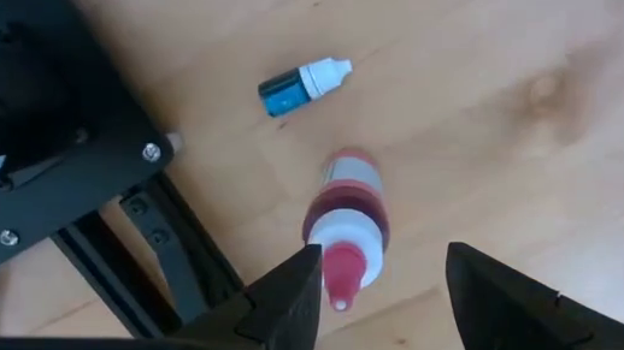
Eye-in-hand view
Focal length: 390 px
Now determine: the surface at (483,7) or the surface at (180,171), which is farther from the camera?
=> The surface at (180,171).
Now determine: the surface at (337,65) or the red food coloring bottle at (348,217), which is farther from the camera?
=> The surface at (337,65).
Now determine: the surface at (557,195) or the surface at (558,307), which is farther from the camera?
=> The surface at (557,195).
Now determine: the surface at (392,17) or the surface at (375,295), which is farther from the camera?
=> The surface at (375,295).
